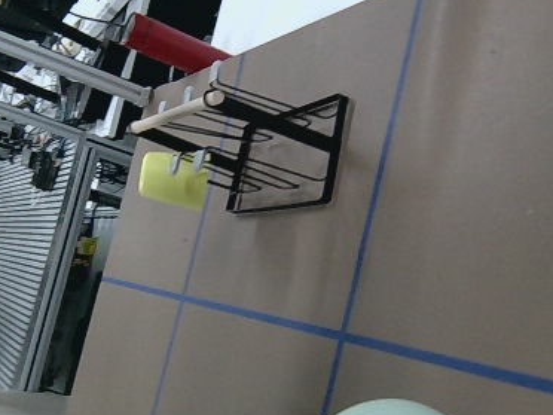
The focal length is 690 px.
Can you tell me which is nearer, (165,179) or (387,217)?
(387,217)

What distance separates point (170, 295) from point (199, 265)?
10.1cm

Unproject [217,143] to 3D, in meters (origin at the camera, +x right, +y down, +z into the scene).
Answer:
(-0.094, -0.101, 1.097)

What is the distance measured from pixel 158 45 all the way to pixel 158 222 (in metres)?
0.332

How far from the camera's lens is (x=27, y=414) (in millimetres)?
1818

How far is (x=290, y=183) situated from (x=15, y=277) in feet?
5.221

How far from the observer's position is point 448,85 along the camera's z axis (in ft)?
2.272

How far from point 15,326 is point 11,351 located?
81mm

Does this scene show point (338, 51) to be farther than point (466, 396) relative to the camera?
Yes

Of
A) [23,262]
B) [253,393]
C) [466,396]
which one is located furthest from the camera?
[23,262]

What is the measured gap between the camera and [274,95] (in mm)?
990

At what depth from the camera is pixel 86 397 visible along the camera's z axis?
1293 mm

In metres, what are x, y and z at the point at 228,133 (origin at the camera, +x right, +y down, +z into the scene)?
(-0.076, -0.115, 1.075)

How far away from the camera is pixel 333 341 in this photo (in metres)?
0.729

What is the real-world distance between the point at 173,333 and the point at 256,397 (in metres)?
0.274

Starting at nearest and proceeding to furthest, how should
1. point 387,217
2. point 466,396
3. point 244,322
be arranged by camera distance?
point 466,396 < point 387,217 < point 244,322

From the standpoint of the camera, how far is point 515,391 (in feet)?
1.743

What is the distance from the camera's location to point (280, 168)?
910 mm

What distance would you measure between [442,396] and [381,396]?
2.97 inches

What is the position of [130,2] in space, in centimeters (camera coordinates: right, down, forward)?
(-45.7, -63.8, 216.3)

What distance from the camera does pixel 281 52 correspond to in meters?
1.003

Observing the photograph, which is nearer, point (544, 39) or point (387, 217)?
point (544, 39)

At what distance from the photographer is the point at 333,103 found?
33.12 inches
